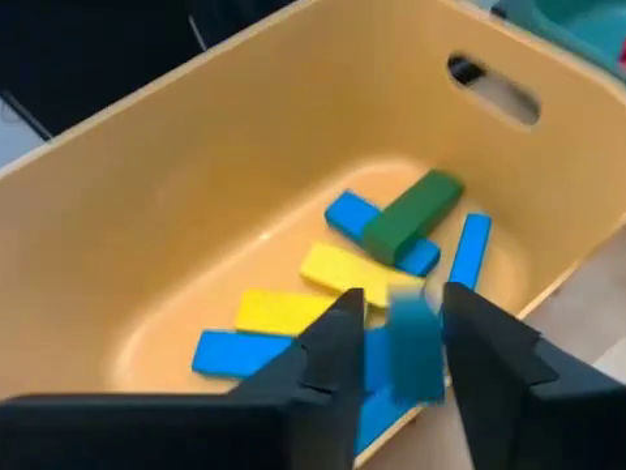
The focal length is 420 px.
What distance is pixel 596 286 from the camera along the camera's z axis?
22.5cm

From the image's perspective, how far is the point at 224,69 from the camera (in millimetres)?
215

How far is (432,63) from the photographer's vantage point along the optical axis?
0.739 ft

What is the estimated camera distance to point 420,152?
0.909 ft

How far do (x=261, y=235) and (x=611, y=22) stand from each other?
338 mm

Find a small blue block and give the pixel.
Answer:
(416,346)

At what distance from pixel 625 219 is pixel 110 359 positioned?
275 millimetres

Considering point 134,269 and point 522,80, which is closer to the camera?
point 522,80

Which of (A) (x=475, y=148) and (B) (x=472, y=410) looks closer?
(B) (x=472, y=410)

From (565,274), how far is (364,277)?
0.12 meters

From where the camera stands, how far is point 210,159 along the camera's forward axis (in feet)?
0.80

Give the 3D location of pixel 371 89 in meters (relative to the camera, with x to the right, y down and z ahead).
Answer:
(0.036, -0.089, 0.258)

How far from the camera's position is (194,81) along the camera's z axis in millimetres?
212

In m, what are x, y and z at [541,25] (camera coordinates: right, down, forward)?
(0.139, -0.128, 0.244)

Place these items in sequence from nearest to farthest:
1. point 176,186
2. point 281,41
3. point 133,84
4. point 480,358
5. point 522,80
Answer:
1. point 480,358
2. point 522,80
3. point 281,41
4. point 176,186
5. point 133,84

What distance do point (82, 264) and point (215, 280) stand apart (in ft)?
0.25

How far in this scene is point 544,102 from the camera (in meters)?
0.18

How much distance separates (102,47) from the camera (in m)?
1.17
